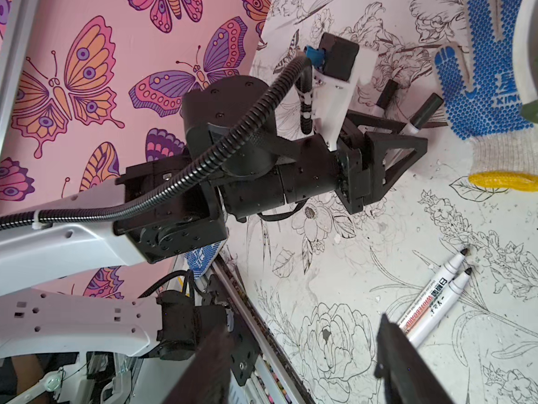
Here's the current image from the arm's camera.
> To slide the blue-dotted glove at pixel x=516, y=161 away from the centre of the photo, which side of it should I push, left or right?
left
> Coming at the blue-dotted glove from the side opposite the gripper: is that from the left or right in the image?
right
